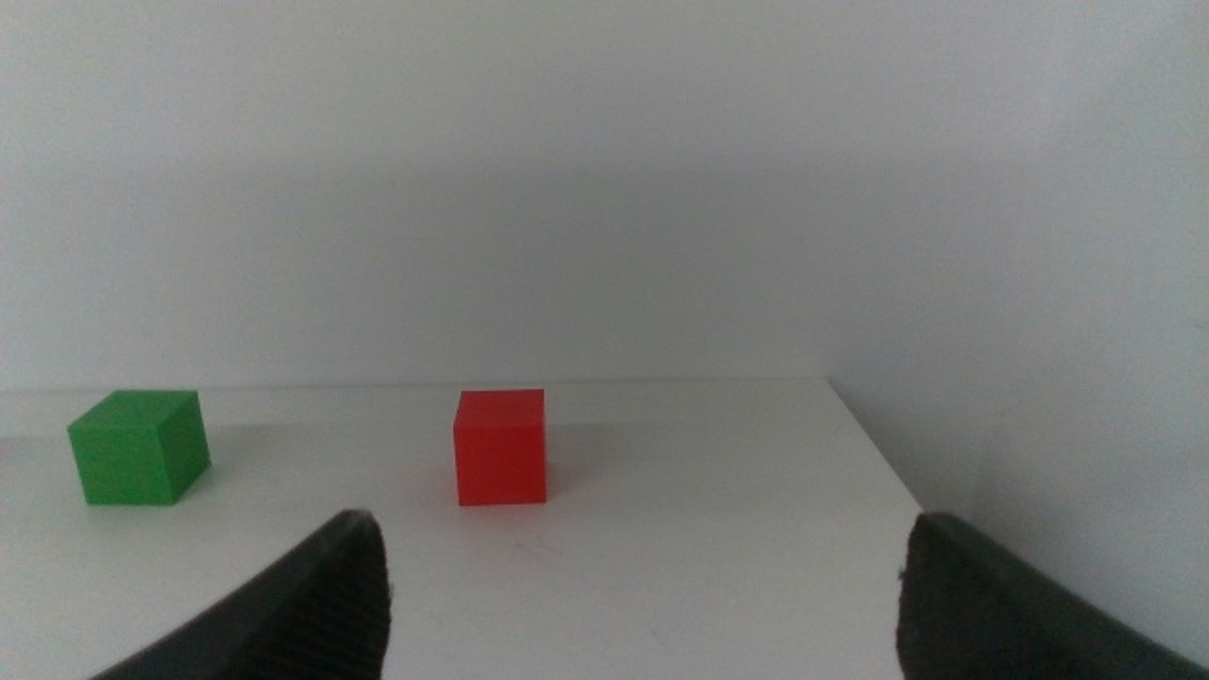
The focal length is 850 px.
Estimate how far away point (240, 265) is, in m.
0.633
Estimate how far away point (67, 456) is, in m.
0.562
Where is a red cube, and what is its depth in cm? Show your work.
Position in the image: (501, 446)
Opposite edges: (498, 389), (502, 504)
Apparent size = √((502 - 498)² + (504 - 389)²) = 115 px
Actual size ≈ 6.9 cm
Distance from the camera = focal length · actual size / apparent size = 850 · 6.9 / 115 = 51.0 cm
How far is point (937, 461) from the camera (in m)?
0.712
